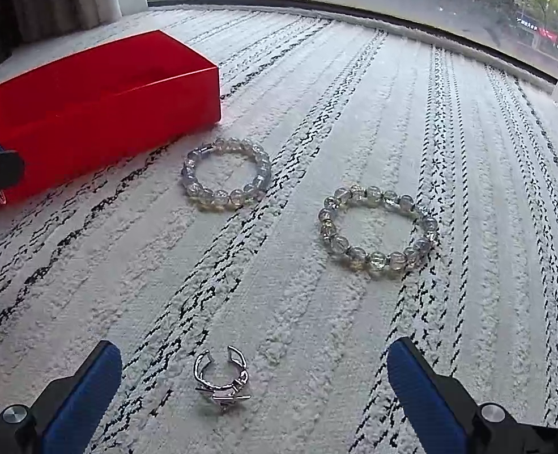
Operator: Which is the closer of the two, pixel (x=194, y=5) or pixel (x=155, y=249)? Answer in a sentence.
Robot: Depth-wise, of pixel (x=194, y=5) and pixel (x=155, y=249), the nearer is pixel (x=155, y=249).
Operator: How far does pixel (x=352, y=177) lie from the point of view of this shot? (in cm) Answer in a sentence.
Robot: From where the picture was taken, pixel (x=352, y=177) is about 24.1 cm away.
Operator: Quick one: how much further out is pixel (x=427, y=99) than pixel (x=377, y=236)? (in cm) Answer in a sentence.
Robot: Taking pixel (x=377, y=236) as the reference, pixel (x=427, y=99) is farther away by 14.9 cm.
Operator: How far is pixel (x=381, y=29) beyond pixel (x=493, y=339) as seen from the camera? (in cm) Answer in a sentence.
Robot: Pixel (x=381, y=29) is more remote from the camera than pixel (x=493, y=339) by 39.1 cm.
